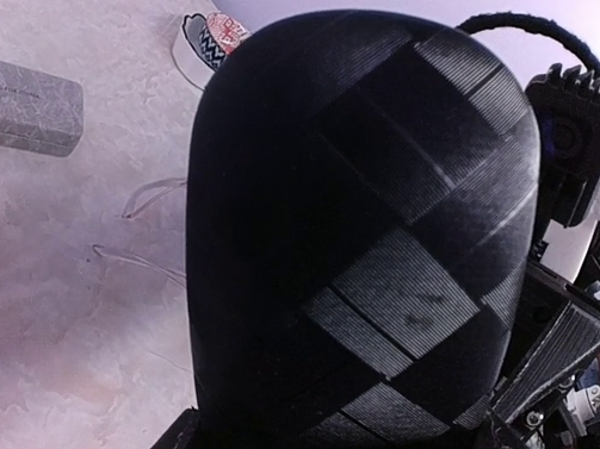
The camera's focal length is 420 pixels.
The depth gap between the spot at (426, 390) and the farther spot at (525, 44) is five hundred nineteen millimetres.
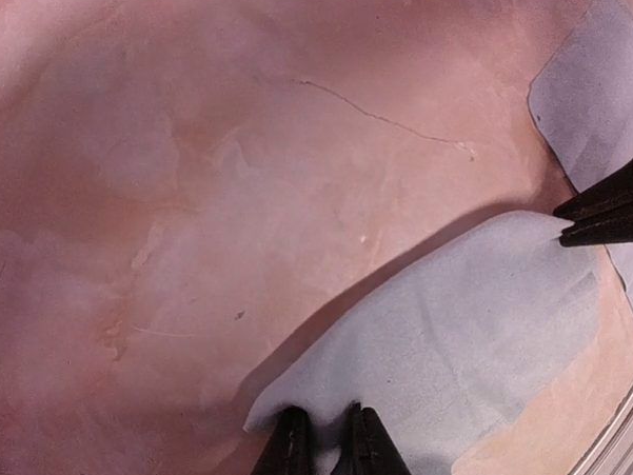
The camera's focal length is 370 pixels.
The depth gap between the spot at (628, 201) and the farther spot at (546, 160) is thirty-three millimetres.
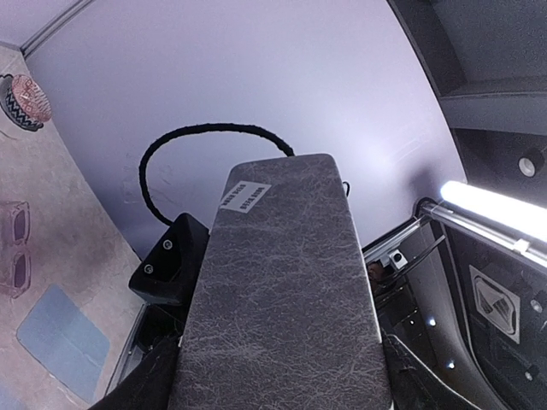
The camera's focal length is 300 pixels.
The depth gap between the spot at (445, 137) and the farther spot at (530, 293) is one thousand five hundred thirty-nine millimetres.
